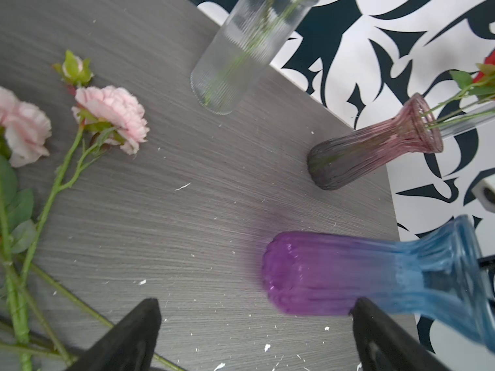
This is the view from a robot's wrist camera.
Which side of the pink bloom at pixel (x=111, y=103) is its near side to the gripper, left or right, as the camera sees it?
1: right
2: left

1

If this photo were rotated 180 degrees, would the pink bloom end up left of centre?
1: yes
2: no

2

